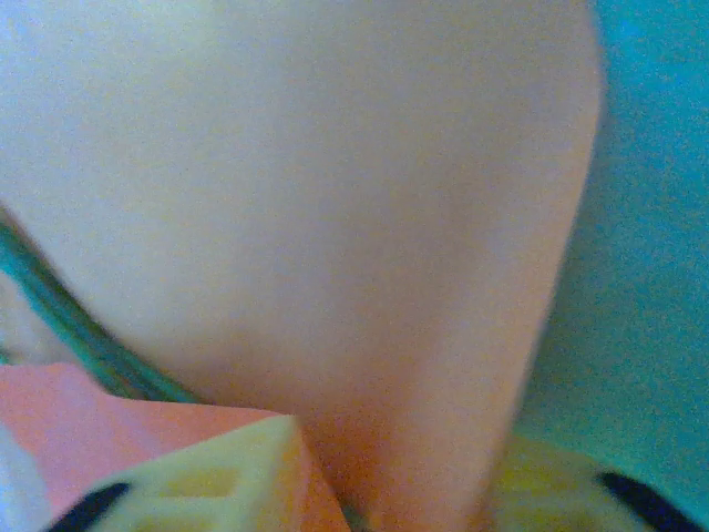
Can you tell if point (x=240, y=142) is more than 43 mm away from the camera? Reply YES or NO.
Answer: YES.
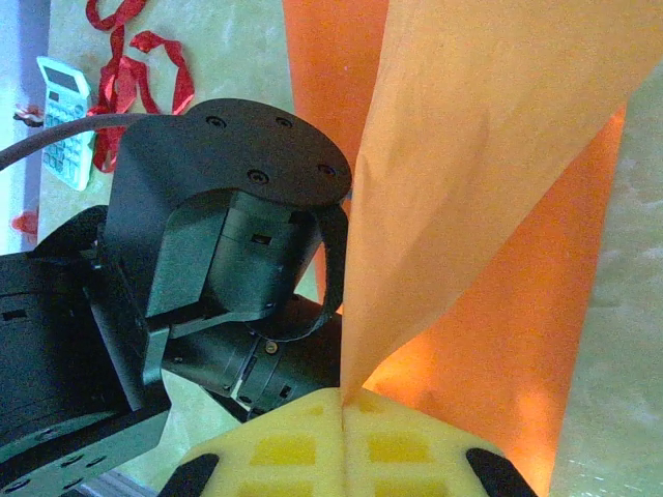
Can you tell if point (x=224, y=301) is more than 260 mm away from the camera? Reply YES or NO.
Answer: NO.
